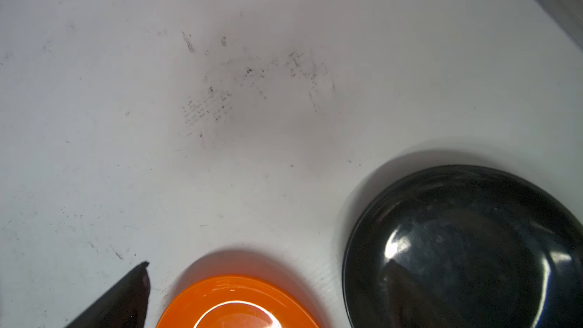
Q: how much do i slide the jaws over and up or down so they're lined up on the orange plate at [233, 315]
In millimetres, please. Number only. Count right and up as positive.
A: -27, -118
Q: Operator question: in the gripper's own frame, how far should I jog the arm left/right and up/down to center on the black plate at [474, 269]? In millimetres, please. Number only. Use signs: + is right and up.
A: 142, -60
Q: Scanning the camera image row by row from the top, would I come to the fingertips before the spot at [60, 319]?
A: yes
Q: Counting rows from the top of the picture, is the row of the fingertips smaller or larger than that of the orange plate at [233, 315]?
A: smaller
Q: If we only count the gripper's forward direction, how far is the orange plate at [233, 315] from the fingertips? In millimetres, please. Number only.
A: 51
